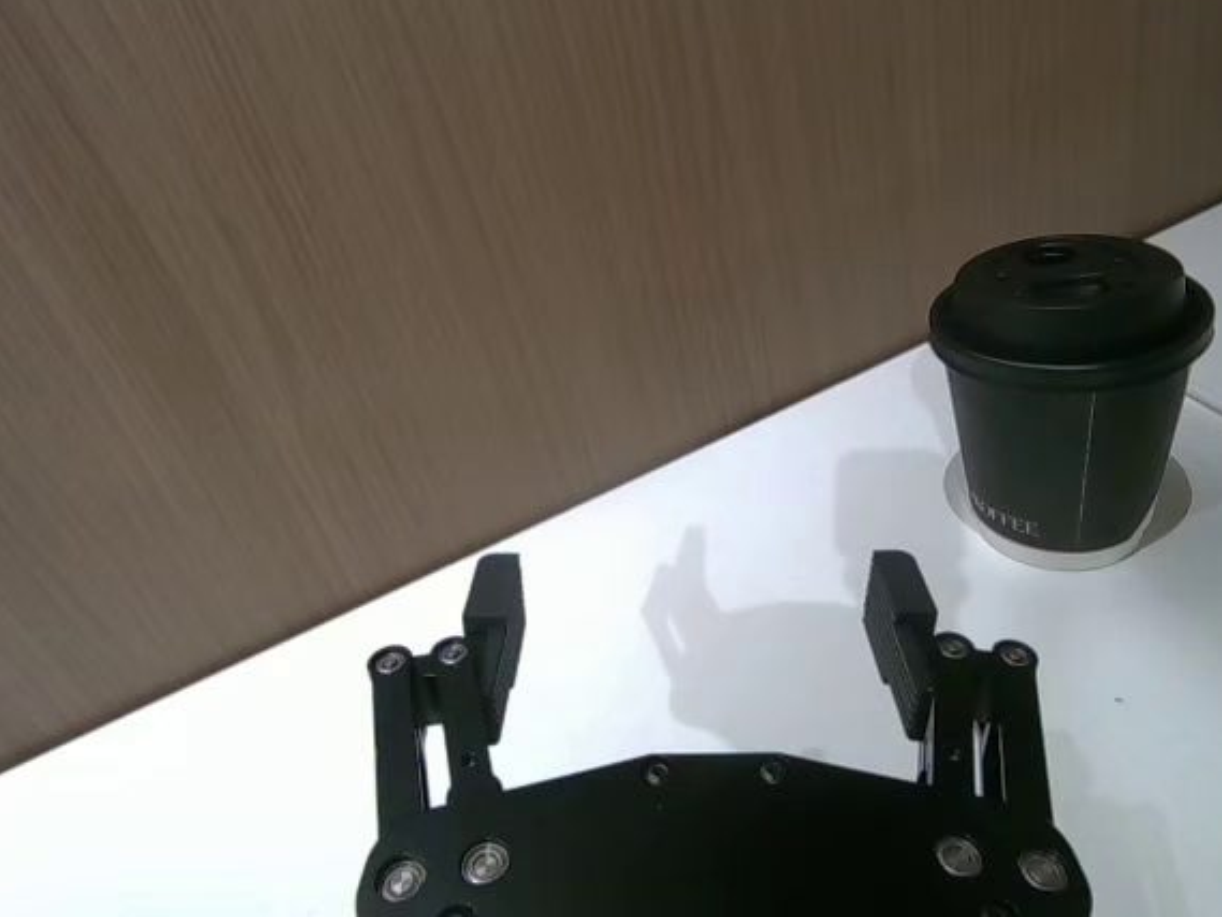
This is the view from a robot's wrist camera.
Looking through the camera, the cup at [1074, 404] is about 26 centimetres away.
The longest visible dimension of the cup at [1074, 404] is 11 centimetres.
